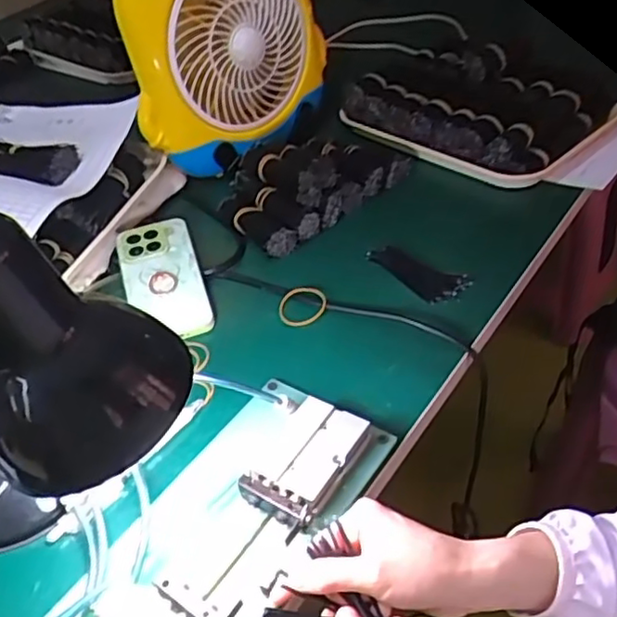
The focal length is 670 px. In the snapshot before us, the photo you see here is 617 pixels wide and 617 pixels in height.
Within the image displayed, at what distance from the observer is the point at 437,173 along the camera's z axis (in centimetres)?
78.2

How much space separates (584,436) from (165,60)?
2.433 ft

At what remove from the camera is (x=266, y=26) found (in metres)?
0.764

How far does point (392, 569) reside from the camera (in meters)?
0.379

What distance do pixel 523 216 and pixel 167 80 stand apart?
16.00 inches

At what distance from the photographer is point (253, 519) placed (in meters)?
0.458

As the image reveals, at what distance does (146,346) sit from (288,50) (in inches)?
22.23

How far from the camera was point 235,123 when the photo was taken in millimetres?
797

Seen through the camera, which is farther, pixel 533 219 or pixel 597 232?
pixel 597 232

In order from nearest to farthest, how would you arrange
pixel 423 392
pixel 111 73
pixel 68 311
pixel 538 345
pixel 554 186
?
pixel 68 311, pixel 423 392, pixel 554 186, pixel 111 73, pixel 538 345

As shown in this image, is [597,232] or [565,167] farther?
[597,232]

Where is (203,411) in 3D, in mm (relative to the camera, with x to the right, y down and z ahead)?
(-85, 83, 540)

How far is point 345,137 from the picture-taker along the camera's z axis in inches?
31.90

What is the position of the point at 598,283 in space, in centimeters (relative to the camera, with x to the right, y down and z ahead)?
(67.7, -5.8, 154.1)

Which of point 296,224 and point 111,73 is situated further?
point 111,73

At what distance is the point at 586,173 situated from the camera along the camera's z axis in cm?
73.1

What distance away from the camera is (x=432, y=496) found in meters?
1.177

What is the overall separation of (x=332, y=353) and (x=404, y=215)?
8.84 inches

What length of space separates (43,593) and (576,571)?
1.122ft

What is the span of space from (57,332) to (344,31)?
3.163ft

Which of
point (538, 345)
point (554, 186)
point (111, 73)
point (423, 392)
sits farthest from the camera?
point (538, 345)

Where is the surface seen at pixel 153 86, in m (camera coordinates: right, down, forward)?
(-0.168, -0.240, 0.727)

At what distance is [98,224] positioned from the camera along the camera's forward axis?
27.26 inches
